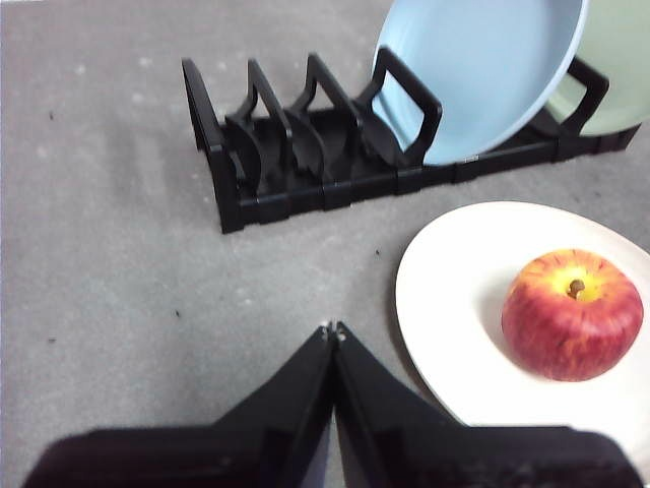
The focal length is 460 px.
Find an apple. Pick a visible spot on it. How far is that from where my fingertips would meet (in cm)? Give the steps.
Where the fingertips would meet: pixel (336, 355), depth ≈ 12.3 cm
Apple: pixel (572, 316), depth ≈ 24.2 cm
Forward = object depth − fingertip depth = 24.2 − 12.3 = 11.9 cm
Right of the fingertips ≈ 12.4 cm
Down from the fingertips ≈ 0.8 cm
Straight-line distance = √(forward² + right² + down²) = √(11.9² + 12.4² + 0.8²) = 17.2 cm
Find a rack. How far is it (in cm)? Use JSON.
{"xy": [335, 153], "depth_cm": 39.0}
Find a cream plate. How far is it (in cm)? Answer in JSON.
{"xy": [476, 306], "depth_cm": 30.8}
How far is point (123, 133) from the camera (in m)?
0.413
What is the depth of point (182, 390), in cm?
26.2
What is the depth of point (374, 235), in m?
0.356
